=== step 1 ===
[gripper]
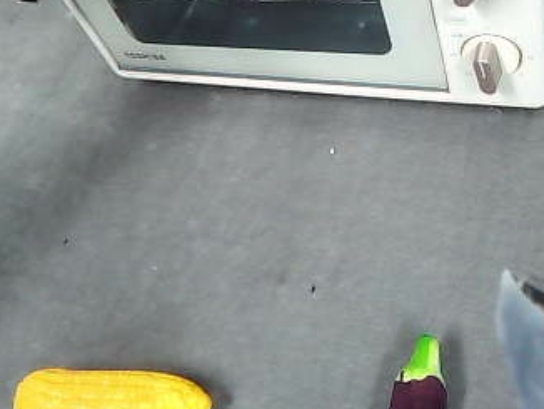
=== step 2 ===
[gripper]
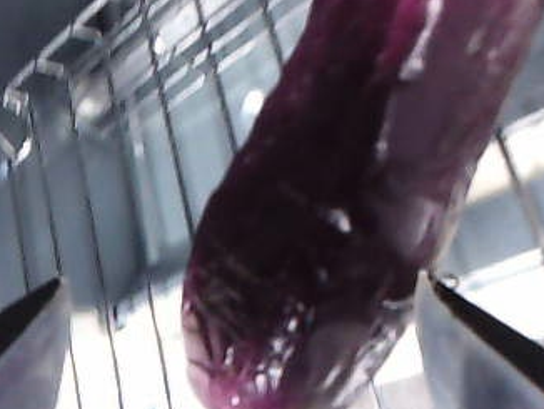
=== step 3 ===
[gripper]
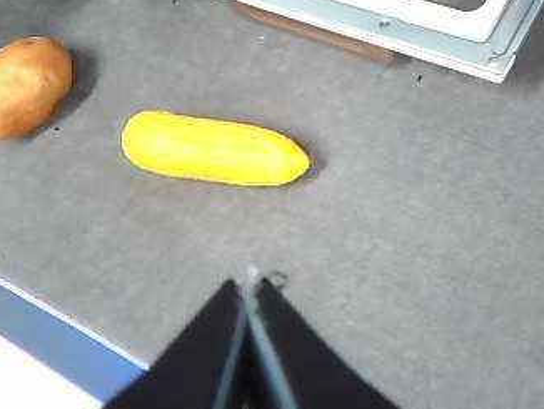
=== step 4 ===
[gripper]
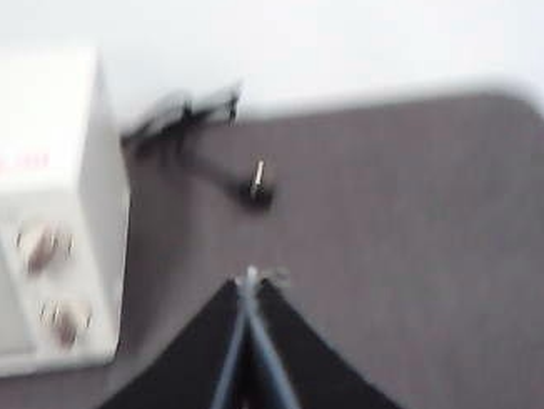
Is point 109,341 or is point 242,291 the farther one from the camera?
Point 109,341 is deeper.

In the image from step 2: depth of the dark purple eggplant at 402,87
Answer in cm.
Close to 13.0 centimetres.

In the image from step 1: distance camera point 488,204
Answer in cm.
It's about 51.0 centimetres away.

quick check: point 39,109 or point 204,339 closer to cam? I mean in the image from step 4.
Point 204,339.

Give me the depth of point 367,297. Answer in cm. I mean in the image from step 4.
68.9 centimetres.

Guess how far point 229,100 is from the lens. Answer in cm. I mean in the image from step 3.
55.2 centimetres or so.

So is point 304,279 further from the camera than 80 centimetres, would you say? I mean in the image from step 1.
nope

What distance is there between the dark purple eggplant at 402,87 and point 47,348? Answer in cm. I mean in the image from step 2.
About 7.3 centimetres apart.

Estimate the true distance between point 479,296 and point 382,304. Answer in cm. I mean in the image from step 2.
About 10.5 centimetres.

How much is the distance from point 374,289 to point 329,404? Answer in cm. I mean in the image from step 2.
It's about 2.3 centimetres.

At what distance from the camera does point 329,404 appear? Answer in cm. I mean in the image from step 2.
13.8 centimetres, roughly.

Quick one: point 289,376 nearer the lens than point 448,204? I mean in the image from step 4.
yep

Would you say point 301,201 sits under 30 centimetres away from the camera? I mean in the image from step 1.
nope

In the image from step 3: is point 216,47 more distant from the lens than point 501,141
yep

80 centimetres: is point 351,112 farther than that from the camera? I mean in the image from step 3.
nope

